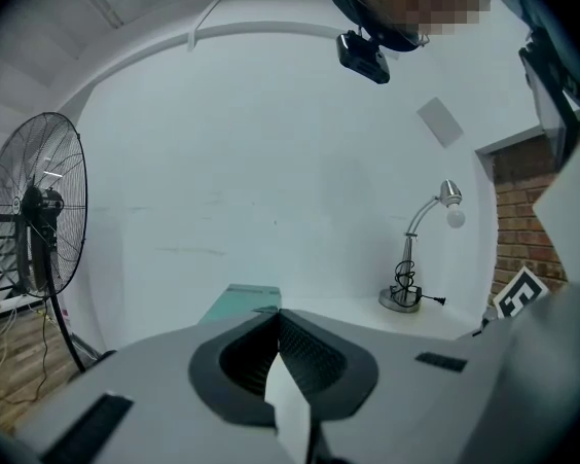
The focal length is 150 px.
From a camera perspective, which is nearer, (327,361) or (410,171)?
(327,361)

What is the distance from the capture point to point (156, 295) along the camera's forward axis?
45.6 cm

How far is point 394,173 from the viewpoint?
53.7cm

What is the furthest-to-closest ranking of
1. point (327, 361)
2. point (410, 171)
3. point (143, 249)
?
point (410, 171) → point (143, 249) → point (327, 361)

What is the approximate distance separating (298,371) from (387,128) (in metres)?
0.811

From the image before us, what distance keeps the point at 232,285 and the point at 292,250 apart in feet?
0.743

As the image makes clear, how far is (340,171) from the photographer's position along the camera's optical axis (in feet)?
1.693

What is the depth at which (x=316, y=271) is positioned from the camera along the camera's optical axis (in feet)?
1.666

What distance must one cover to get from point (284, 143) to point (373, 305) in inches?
24.84

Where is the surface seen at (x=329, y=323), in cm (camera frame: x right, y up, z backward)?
(2.4, -5.4, -8.2)

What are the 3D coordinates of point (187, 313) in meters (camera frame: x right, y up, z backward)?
(-0.376, -0.303, -0.465)

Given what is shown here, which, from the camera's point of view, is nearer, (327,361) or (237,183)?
(327,361)

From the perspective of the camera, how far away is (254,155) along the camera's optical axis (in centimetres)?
49.1

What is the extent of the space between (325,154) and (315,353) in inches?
22.29

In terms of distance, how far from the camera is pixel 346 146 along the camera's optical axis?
1.703 ft

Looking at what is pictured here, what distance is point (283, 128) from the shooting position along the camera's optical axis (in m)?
0.499

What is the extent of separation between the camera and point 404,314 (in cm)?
39.4

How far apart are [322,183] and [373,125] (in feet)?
1.196

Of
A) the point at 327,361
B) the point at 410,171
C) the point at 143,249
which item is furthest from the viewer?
the point at 410,171

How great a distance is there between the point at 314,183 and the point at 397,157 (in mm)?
386

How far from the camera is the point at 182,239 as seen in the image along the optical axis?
469 mm

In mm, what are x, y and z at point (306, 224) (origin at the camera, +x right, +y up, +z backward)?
(55, 24, -505)

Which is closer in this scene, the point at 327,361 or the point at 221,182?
the point at 327,361
